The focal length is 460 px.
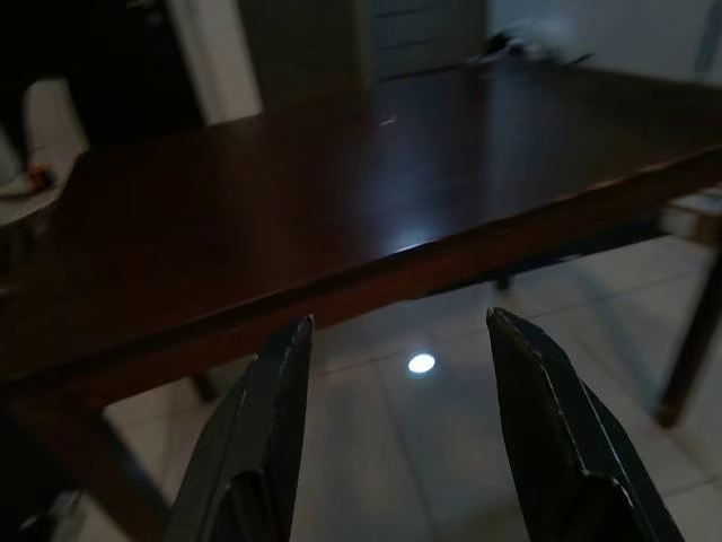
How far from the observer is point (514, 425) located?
91mm

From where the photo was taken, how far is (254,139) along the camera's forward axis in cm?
79.7

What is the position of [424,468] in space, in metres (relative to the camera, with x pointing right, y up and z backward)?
(0.117, -0.381, -0.892)

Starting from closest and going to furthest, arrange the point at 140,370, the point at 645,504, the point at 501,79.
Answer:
the point at 645,504
the point at 140,370
the point at 501,79

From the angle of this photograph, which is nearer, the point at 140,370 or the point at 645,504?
the point at 645,504

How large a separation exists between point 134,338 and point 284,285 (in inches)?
4.65

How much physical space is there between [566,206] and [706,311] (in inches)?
21.14

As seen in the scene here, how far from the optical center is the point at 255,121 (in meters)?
0.866

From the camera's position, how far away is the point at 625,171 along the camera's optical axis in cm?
45.5

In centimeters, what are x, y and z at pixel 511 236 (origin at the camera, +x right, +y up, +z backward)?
(13.5, 3.2, -42.3)

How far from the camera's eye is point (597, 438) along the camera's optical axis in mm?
70

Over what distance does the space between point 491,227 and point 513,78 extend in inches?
23.88

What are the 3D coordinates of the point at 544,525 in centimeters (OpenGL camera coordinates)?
(3.1, -4.3, -7.8)

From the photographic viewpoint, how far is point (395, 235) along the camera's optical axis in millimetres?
409

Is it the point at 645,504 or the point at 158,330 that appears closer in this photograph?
the point at 645,504

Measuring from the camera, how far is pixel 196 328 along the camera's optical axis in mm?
355

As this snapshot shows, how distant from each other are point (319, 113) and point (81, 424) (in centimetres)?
66.0

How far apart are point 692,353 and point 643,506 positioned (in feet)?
3.106

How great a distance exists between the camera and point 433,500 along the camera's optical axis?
0.839m

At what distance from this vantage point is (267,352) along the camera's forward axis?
0.300 feet

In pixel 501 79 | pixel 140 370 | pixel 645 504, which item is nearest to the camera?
pixel 645 504

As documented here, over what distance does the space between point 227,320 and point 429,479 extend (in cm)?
66.7
